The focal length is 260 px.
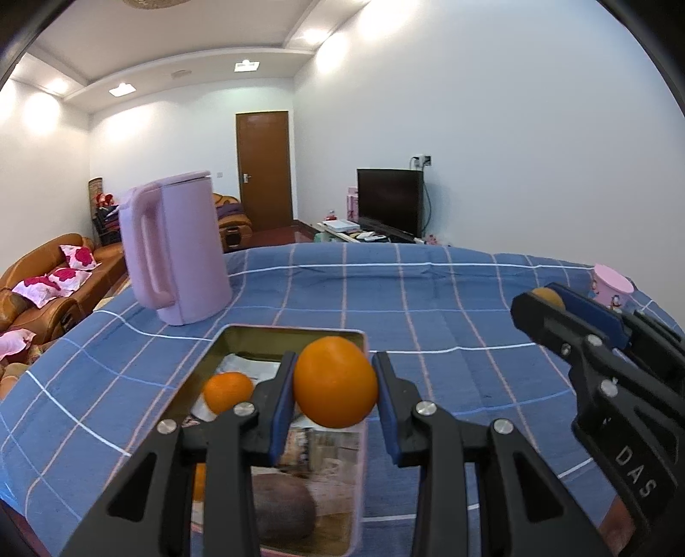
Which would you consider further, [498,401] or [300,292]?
[300,292]

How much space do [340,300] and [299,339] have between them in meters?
0.14

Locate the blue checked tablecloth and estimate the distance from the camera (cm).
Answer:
(428, 300), 37.9 cm

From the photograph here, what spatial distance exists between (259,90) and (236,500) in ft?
15.65

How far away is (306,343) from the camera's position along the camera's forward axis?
25.9 centimetres

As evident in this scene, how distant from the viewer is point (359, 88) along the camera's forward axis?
1.90 meters

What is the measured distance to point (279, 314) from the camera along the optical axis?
36.3cm

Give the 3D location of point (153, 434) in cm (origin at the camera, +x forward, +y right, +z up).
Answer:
(5.6, -5.4, -4.2)

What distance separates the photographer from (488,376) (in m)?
0.23

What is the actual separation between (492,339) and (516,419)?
0.13m

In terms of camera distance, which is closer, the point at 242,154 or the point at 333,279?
the point at 333,279

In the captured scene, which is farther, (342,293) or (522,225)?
(522,225)

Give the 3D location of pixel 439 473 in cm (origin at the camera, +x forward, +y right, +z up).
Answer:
(5.0, 2.6, -4.5)

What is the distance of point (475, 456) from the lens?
0.197 feet

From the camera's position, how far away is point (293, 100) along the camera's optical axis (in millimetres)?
3448

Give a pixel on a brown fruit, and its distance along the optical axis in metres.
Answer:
[281,506], 0.101 metres

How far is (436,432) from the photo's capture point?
0.211 ft

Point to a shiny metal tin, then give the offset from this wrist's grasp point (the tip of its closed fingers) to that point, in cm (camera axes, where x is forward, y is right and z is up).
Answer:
(296, 332), offset (12.4, -3.8, -0.4)

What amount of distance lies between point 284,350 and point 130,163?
14.565 feet

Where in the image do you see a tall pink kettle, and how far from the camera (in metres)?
(178, 249), 0.303 metres

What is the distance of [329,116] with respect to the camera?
256.6 cm
